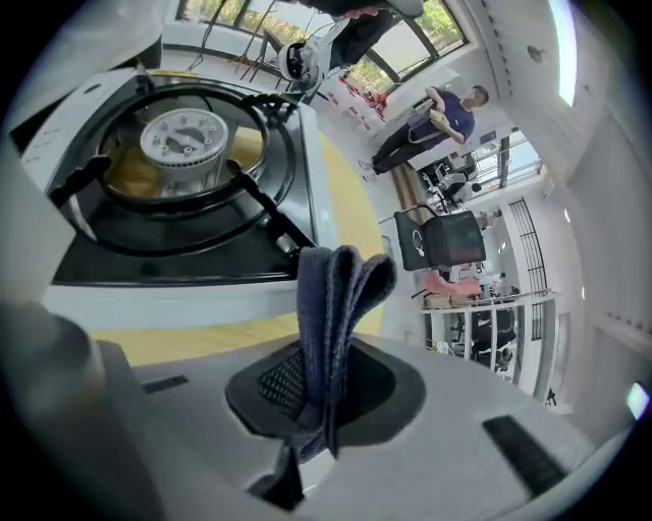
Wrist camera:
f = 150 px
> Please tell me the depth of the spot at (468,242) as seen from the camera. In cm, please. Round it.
106cm
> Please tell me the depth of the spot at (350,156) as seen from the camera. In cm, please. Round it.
173cm
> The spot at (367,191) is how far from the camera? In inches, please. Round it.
69in
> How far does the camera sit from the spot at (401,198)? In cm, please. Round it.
224cm
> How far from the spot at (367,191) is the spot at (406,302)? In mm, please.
1485mm
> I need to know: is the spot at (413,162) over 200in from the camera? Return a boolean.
False
